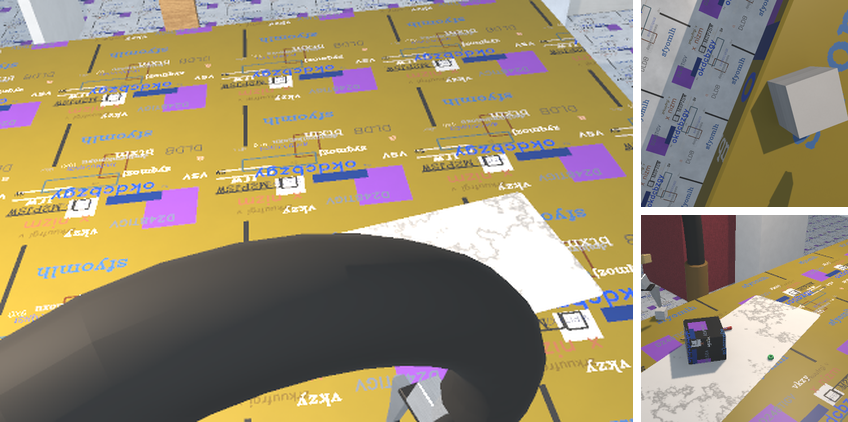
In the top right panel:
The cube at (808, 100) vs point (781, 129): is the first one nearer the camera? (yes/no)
yes

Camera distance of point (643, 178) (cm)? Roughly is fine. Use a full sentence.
Point (643, 178) is at a depth of 79 cm.

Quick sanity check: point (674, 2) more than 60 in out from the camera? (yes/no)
no

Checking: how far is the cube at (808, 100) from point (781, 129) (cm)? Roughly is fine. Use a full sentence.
The actual distance between the cube at (808, 100) and point (781, 129) is close to 3 cm.

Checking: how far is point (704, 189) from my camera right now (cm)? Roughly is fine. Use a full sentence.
The camera is separated from point (704, 189) by 17 cm.

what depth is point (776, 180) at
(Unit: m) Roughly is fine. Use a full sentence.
The range from the camera to point (776, 180) is 0.16 m.

